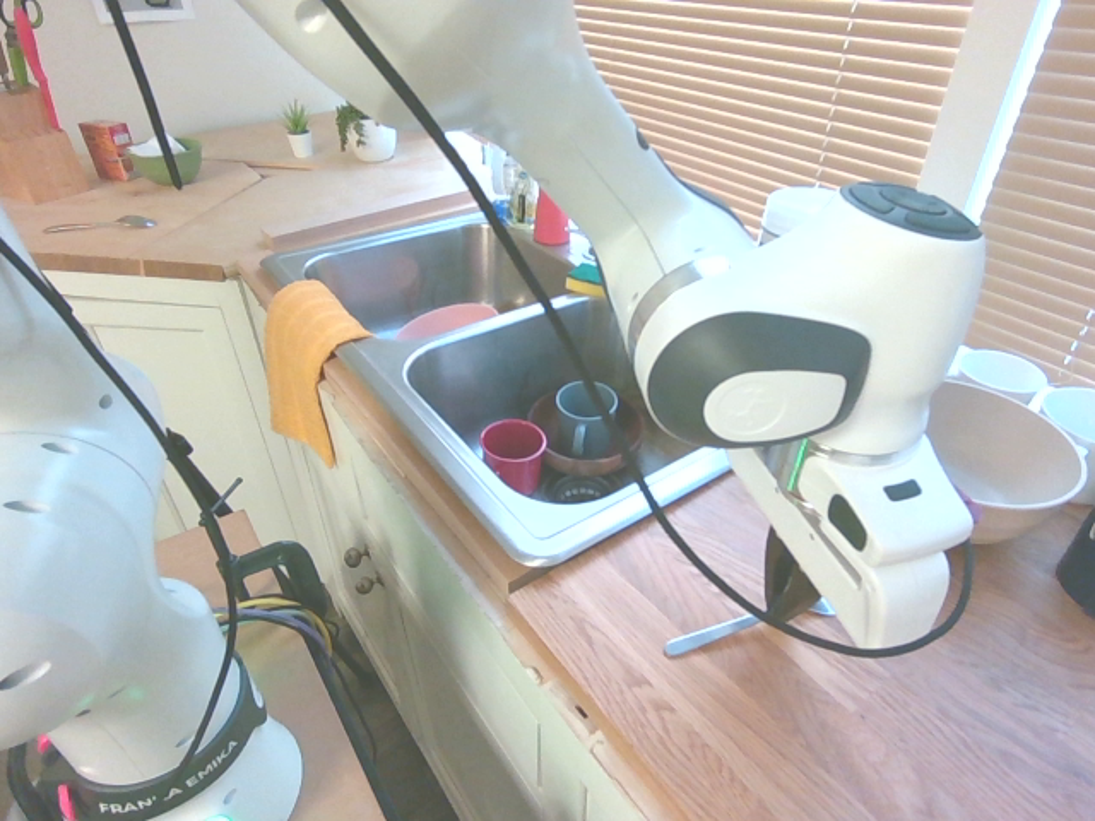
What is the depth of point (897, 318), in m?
0.323
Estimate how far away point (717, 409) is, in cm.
33.2
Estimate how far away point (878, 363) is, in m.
0.338
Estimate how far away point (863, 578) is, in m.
0.403
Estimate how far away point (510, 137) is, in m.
0.342
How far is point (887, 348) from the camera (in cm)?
33.2
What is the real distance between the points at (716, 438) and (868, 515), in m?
0.104
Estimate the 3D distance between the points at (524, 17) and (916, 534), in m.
0.316
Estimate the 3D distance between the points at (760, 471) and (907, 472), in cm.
12.3
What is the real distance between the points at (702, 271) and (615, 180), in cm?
8.0
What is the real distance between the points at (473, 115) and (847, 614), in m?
0.360
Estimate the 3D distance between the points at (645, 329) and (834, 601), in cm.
22.6
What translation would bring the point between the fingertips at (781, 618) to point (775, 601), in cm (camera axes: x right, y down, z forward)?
-0.7, -1.7, -1.0
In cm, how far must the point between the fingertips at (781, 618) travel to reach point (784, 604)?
3.9
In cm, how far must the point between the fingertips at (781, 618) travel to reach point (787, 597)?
4.9
